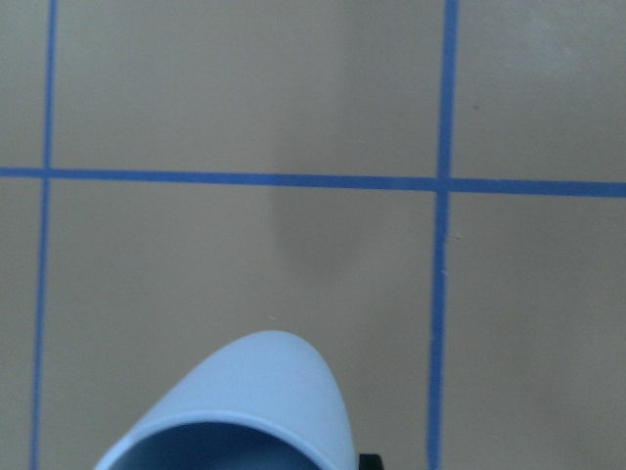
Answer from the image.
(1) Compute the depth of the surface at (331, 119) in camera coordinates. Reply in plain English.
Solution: The estimated depth of the surface at (331, 119) from the camera is 36.8 cm.
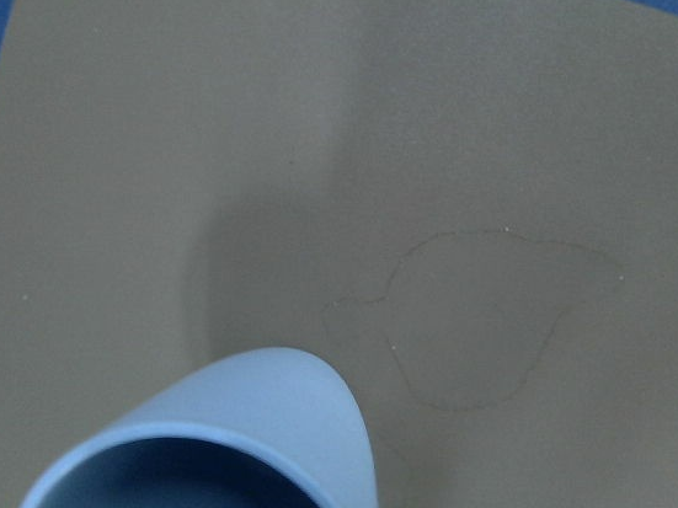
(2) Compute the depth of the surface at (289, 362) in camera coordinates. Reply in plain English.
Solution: The estimated depth of the surface at (289, 362) from the camera is 20.1 cm.
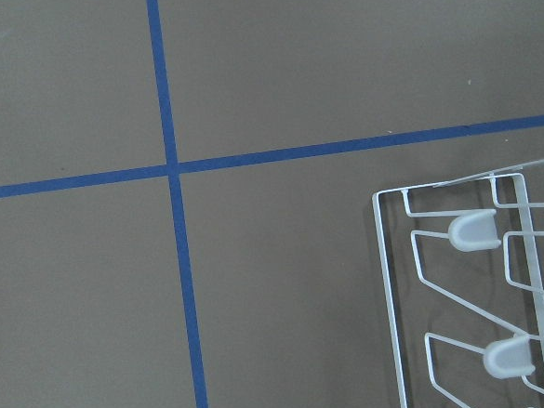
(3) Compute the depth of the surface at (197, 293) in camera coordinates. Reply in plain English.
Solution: The estimated depth of the surface at (197, 293) from the camera is 38.6 cm.
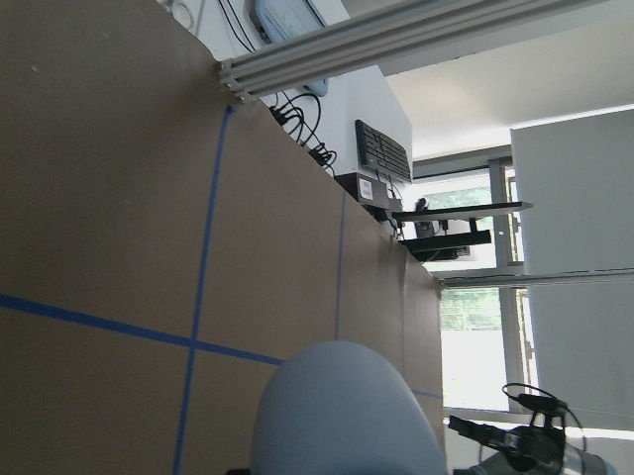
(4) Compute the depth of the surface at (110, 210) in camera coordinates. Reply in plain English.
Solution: The estimated depth of the surface at (110, 210) from the camera is 49.8 cm.
